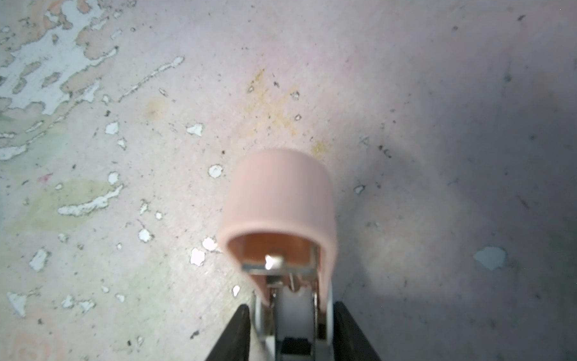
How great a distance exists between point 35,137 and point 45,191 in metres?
0.03

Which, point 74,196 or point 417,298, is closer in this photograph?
point 417,298

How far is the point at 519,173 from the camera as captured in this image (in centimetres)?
9.3

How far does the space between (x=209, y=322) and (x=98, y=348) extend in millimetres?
62

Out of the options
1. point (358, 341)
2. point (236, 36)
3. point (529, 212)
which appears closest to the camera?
point (358, 341)

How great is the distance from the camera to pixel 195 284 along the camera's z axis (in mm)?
104

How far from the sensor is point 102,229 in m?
0.11

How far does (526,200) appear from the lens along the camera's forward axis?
3.61 inches

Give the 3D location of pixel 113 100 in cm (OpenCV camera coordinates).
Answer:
(-9.6, -4.1, 12.0)

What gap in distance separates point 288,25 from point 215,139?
6.5 centimetres

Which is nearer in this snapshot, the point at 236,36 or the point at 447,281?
the point at 447,281

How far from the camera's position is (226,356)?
0.208 ft

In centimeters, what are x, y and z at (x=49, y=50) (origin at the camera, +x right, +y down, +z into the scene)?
(-13.9, -7.0, 12.9)

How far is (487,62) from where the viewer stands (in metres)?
0.10

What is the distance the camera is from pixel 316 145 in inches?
4.11

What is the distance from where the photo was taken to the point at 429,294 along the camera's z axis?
9.2cm

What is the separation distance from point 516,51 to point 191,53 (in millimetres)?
154

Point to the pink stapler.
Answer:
(280, 197)
